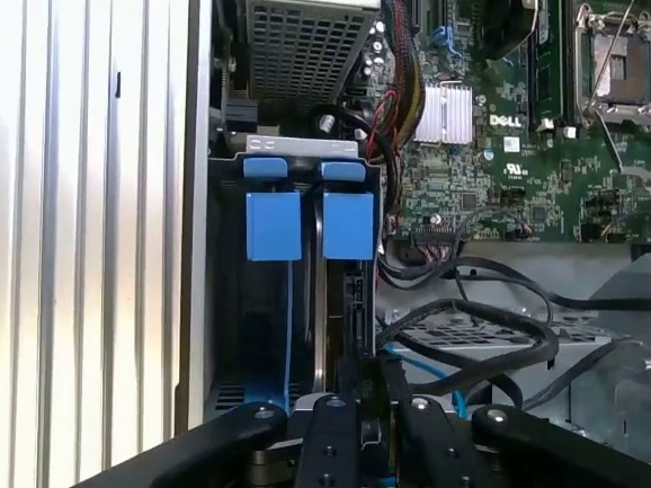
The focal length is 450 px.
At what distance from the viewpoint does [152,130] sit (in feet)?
1.05

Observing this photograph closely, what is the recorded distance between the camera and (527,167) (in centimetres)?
33.9

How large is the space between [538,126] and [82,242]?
1.110 ft

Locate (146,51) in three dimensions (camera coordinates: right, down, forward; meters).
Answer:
(-0.129, -0.139, 0.320)

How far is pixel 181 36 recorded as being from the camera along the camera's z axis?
0.33 metres

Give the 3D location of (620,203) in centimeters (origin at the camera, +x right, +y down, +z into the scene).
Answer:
(23.6, -3.2, 35.0)

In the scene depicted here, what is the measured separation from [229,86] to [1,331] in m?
0.23

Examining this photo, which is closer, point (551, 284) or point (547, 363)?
point (547, 363)

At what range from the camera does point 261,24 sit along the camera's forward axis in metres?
0.19

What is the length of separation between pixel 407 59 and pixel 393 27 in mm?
20

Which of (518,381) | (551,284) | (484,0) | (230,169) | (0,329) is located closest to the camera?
(230,169)

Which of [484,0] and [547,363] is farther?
[484,0]

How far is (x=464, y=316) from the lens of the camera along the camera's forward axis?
1.055ft

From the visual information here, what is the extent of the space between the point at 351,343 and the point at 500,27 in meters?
0.24

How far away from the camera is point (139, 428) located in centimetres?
30.6

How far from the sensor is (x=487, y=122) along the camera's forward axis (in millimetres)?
334

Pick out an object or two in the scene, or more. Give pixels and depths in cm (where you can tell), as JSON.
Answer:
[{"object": "disk", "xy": [346, 227], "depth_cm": 17.5}, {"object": "thin blue cable", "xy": [422, 365]}]

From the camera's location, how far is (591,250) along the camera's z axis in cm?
35.8
